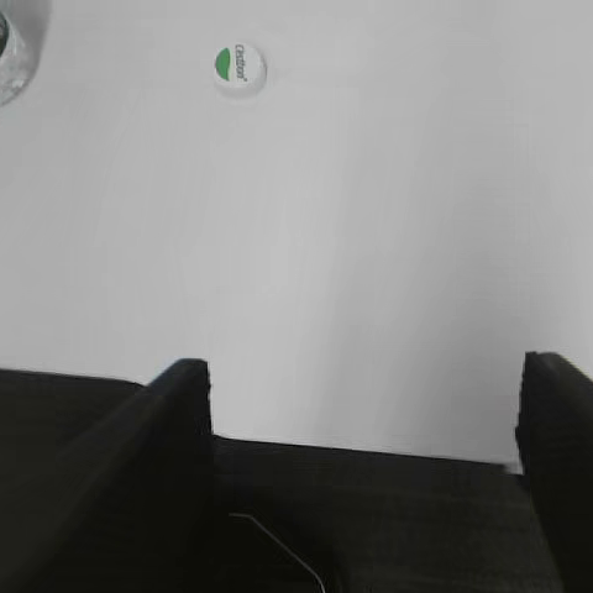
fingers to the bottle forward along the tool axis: 26.4cm
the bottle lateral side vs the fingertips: left
